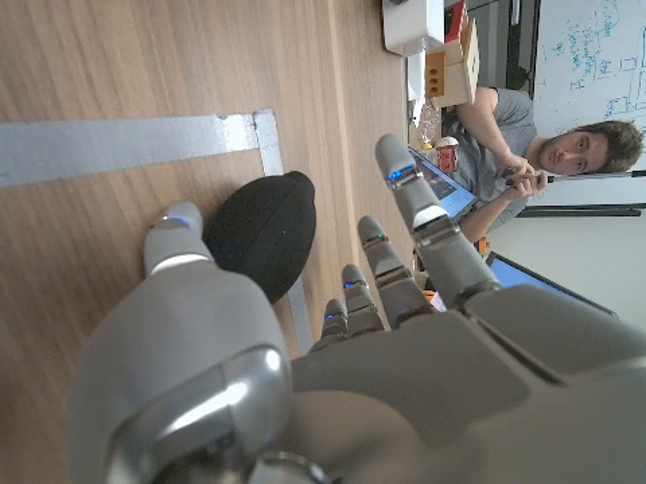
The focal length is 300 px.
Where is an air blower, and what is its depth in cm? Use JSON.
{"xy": [263, 231], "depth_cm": 13.3}
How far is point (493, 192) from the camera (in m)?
1.274
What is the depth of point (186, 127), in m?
0.149
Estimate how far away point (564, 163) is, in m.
1.178
